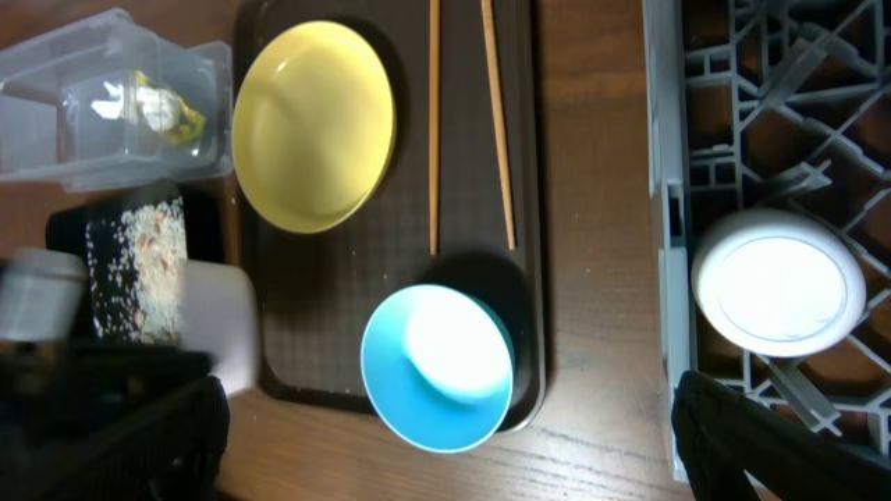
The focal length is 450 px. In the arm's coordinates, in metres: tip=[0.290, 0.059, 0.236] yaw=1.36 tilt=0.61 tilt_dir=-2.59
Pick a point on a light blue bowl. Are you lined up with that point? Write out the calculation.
Light blue bowl: at (443, 419)
Going straight down, the gripper lands at: (594, 299)
Offset right in the image ≈ -0.108 m
Offset up in the image ≈ -0.098 m
Image right, in the arm's axes = (cos(yaw), sin(yaw)) = (cos(1.36), sin(1.36)) = (0.209, 0.978)
Image up, in the arm's axes = (-sin(yaw), cos(yaw)) = (-0.978, 0.209)
Move = offset right × image right + offset up × image up = -0.108 × (0.209, 0.978) + (-0.098) × (-0.978, 0.209) = (0.073, -0.126) m
Goal = tip + move = (0.290, 0.059) + (0.073, -0.126) = (0.363, -0.067) m
Distance to move = √(0.073² + (-0.126)²) = 0.146 m
Lined up (within 0.02 m)? 0.146 ≥ 0.02, so no
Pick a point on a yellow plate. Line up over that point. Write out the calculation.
Yellow plate: at (313, 127)
Going straight down, the gripper lands at: (594, 299)
Offset right in the image ≈ -0.244 m
Offset up in the image ≈ 0.144 m
Image right, in the arm's axes = (cos(yaw), sin(yaw)) = (cos(1.36), sin(1.36)) = (0.209, 0.978)
Image up, in the arm's axes = (-sin(yaw), cos(yaw)) = (-0.978, 0.209)
Move = offset right × image right + offset up × image up = -0.244 × (0.209, 0.978) + 0.144 × (-0.978, 0.209) = (-0.192, -0.209) m
Goal = tip + move = (0.290, 0.059) + (-0.192, -0.209) = (0.098, -0.150) m
Distance to move = √((-0.192)² + (-0.209)²) = 0.284 m
Already lined up (within 0.02 m)? 0.284 ≥ 0.02, so no
